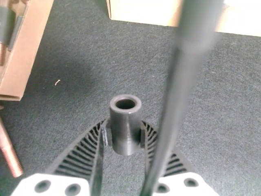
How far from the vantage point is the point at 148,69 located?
20.5cm

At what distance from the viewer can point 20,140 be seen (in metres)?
0.186

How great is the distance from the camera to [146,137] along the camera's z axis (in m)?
0.113

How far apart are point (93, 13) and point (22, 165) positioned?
0.581 feet

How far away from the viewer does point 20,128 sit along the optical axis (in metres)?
0.187

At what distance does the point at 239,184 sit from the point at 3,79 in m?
0.253

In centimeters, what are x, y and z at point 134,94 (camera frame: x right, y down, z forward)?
(-0.2, -0.3, 20.0)

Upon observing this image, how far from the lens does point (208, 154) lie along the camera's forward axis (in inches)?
7.82

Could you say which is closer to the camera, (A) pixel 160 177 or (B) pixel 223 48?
(A) pixel 160 177

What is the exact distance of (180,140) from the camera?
19.8cm

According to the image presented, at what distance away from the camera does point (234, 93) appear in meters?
0.208

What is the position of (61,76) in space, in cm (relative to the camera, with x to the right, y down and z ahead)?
(-8.0, -2.4, 19.8)

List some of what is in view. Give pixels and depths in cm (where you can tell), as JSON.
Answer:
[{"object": "dark cable", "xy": [183, 81]}, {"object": "dark grey sleeve", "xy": [125, 118], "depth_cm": 10.7}, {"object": "copper bolt", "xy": [9, 153], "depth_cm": 17.6}]

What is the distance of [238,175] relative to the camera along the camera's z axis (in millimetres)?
198

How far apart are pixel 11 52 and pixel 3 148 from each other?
9.0cm

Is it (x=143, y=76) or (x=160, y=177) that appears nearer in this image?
(x=160, y=177)

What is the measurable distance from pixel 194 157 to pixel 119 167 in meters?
0.080
